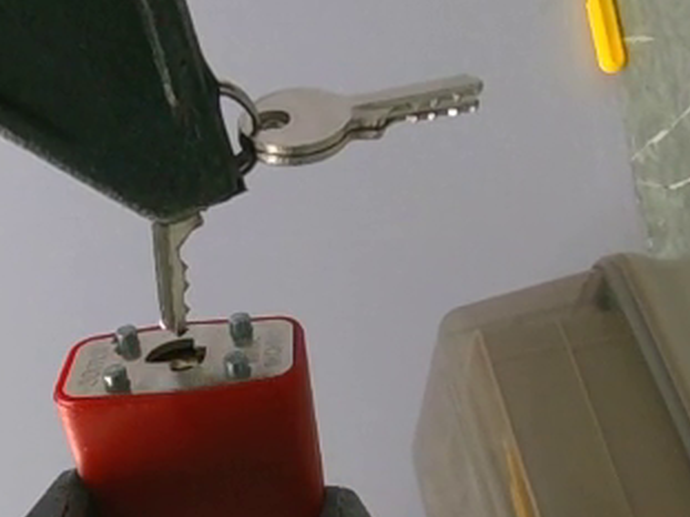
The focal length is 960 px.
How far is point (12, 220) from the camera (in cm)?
66.6
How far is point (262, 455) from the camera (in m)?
0.128
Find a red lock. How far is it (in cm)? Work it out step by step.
Pixel: (185, 409)
Endpoints: (77, 459), (317, 427)
Size in pixels = sqrt((317 - 77)^2 + (459 - 427)^2) = 242 px
True size: about 3.2 cm
Distance = focal length * true size / size in pixels = 960 * 3.2 / 242 = 12.7 cm
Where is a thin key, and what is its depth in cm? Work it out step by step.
Pixel: (171, 231)
Endpoints: (163, 323), (178, 219)
Size in pixels = sqrt((178 - 163)^2 + (323 - 219)^2) = 105 px
True size: about 1.4 cm
Distance = focal length * true size / size in pixels = 960 * 1.4 / 105 = 12.8 cm
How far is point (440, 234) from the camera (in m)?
0.728
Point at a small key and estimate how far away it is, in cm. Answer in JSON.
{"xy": [316, 120], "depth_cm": 12.5}
